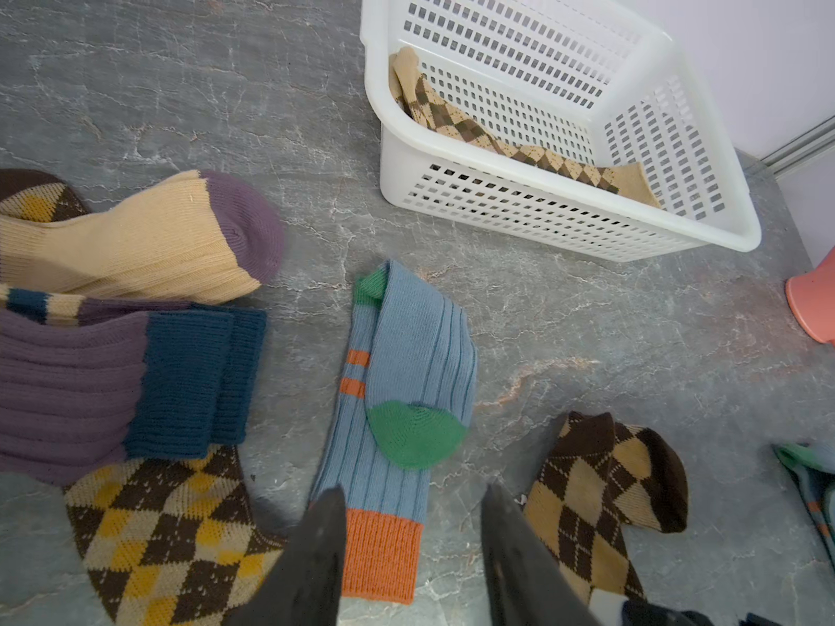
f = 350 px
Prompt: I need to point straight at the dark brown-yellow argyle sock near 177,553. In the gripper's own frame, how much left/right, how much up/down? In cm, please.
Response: Move 11 centimeters left and 9 centimeters down.

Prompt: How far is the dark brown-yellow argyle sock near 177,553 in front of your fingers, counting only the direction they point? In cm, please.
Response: Roughly 4 centimeters.

